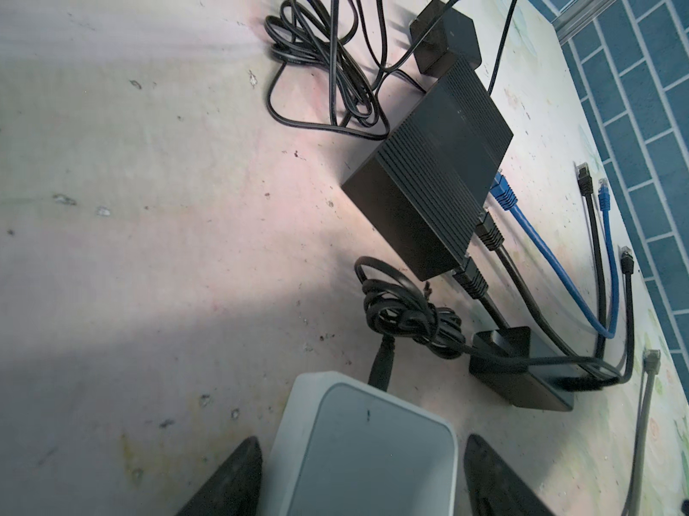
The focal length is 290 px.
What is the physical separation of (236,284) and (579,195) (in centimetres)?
45.1

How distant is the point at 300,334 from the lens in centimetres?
11.7

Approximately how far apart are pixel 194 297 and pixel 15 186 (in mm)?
54

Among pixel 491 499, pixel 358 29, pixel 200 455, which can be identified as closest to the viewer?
pixel 491 499

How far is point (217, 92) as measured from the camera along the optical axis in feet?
0.431

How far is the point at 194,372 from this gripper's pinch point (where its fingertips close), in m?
0.058

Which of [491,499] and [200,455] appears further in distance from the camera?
[200,455]

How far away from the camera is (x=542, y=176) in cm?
32.0

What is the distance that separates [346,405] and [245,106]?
0.124 m

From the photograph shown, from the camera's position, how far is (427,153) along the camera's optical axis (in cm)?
15.4

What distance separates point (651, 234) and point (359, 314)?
66.6 centimetres

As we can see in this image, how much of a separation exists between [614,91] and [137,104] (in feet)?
2.495

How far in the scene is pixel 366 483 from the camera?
8.6cm

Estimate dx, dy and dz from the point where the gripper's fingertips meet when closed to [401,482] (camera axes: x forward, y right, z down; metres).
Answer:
(0.001, 0.015, 0.012)

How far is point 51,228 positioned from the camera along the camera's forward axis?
8.9 centimetres

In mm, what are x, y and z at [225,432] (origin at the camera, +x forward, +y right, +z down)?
(94, -39, 54)

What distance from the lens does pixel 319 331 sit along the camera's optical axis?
0.122m

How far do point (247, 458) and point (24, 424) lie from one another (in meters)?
0.055

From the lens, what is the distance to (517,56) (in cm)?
38.2

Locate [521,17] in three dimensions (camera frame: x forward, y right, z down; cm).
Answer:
(44.2, 26.2, -32.9)

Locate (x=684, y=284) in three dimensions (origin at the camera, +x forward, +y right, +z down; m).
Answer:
(0.467, 0.590, 0.042)

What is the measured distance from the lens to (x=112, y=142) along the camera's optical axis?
0.344ft

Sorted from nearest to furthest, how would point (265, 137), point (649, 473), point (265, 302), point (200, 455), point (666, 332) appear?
point (200, 455)
point (265, 302)
point (265, 137)
point (649, 473)
point (666, 332)

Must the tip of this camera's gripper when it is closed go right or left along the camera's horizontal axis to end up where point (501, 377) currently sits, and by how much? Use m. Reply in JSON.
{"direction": "right", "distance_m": 0.085}

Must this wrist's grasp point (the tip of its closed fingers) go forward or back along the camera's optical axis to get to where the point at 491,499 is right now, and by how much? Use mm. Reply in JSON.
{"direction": "back", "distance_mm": 24}

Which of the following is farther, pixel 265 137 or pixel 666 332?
pixel 666 332
